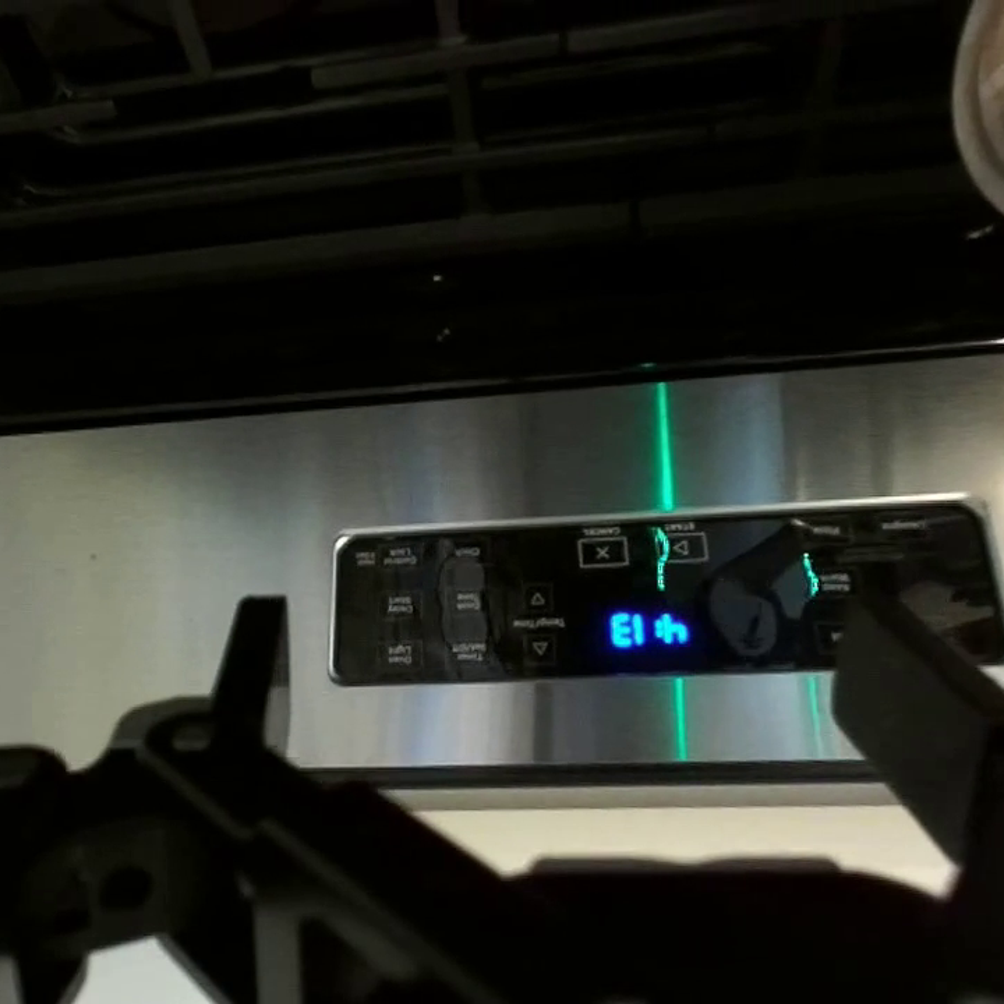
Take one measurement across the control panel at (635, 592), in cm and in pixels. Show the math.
Actual size ≈ 25.5 cm
Edges: (332, 604), (995, 578)
Size in the image = √((995 − 332)² + (604 − 578)²) = 664 px
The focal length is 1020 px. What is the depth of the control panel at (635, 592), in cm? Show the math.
Depth = focal length × actual size ÷ size in the image = 1020 × 25.5 ÷ 664 = 39.2 cm
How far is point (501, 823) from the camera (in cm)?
44.2
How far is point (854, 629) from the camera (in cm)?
15.7
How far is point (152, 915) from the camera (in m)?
0.116
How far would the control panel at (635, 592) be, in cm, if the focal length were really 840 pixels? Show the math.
Depth = focal length × actual size ÷ size in the image = 840 × 25.5 ÷ 664 = 32.3 cm
